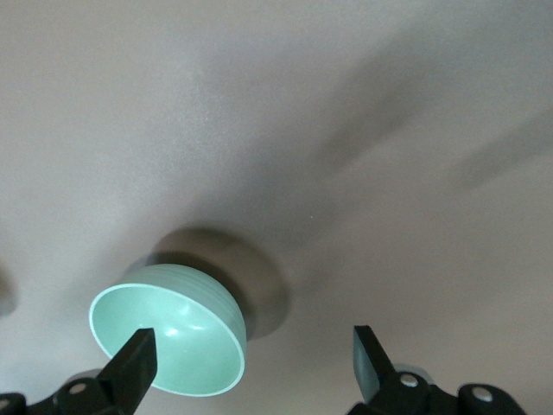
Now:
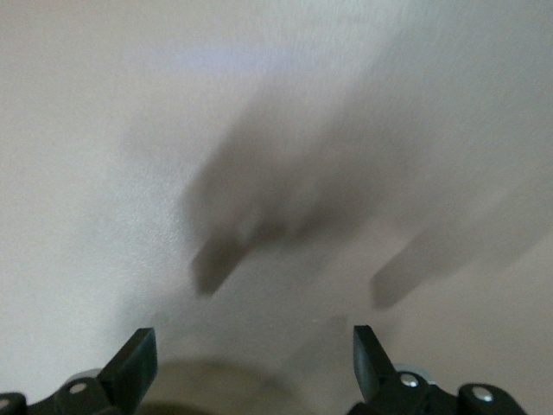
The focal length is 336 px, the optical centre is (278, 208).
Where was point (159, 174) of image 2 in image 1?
[230, 83]
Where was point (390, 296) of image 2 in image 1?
[368, 207]
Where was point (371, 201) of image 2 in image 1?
[372, 136]
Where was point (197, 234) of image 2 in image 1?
[246, 133]
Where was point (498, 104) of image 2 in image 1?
[476, 87]
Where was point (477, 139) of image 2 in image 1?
[455, 109]
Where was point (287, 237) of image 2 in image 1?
[308, 149]
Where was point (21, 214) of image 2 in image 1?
[122, 91]
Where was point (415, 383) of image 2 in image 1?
on the gripper
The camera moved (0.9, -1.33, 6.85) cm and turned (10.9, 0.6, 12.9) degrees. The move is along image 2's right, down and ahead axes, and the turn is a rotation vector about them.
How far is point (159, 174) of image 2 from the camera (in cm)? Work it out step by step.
Same point in image 1: (230, 83)
Lens distortion: small
Without the rotation = (230, 83) rotated by (-10.9, -0.6, -12.9) degrees = (210, 164)
Shift in x = 210 − 159 = 51 px
Pixels from centre = 210 − 278 = -68 px
Depth = (focal length × move right − pixels from centre × move ahead) / shift = (336 × 0.9 − (-68) × 6.85) / 51 = (302.4 − (-465.8)) / 51 = 768.2 / 51 = 15.1 cm
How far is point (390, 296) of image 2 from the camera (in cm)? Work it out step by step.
Same point in image 1: (368, 207)
Lens distortion: small
Without the rotation = (368, 207) rotated by (-10.9, -0.6, -12.9) degrees = (370, 251)
Shift in y = 251 − 296 = -45 px
Pixels from centre = 251 − 208 = 43 px
Depth = (focal length × move down − pixels from centre × move ahead) / shift = (336 × (-1.33) − 43 × 6.85) / (-45) = (-446.88 − 294.55) / (-45) = -741.43 / (-45) = 16.5 cm
